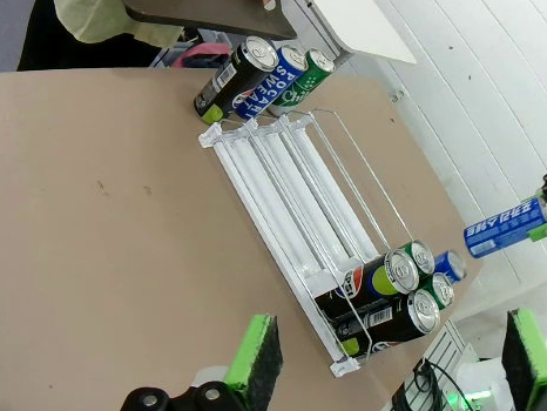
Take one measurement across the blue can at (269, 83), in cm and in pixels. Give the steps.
Actual span ~ 13.3 cm
Edge pixels: (239, 116), (300, 51)
Span in pixels = sqrt((300 - 239)**2 + (116 - 51)**2) = 89 px
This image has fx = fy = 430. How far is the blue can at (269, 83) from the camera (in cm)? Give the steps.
Distance from the camera = focal length * actual span / span in pixels = 430 * 13.3 / 89 = 64.3 cm
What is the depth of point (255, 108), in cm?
61.9
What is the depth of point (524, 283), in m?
1.908
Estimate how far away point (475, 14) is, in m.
1.799
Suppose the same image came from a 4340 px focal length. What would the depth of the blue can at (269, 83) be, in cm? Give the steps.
Distance from the camera = focal length * actual span / span in pixels = 4340 * 13.3 / 89 = 648.6 cm
